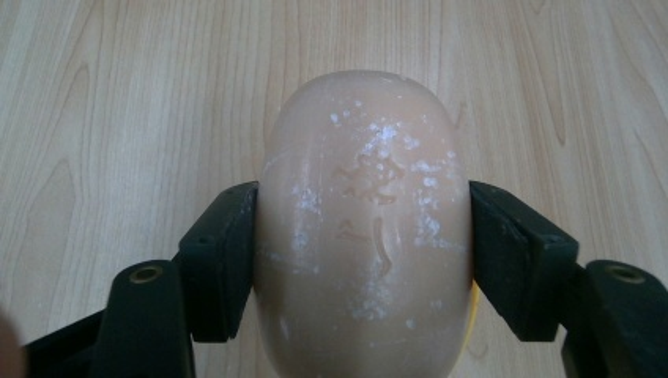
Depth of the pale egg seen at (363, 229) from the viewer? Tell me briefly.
Along the camera's viewing axis, the pale egg seen at (363, 229) is 68mm out.
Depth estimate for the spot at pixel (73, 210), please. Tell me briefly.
The range from the camera to the spot at pixel (73, 210) is 180mm.
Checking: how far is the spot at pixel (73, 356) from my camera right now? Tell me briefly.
Measured from the camera, the spot at pixel (73, 356) is 60mm away.
